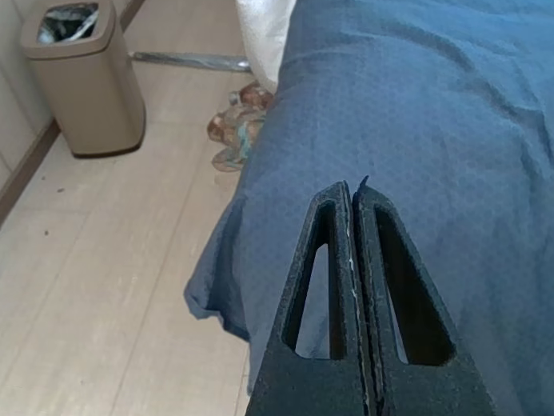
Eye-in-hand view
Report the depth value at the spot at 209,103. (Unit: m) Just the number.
1.39

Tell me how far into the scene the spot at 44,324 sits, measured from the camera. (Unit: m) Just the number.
1.04

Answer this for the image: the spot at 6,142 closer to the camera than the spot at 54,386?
nope

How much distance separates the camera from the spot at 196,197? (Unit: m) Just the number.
1.20

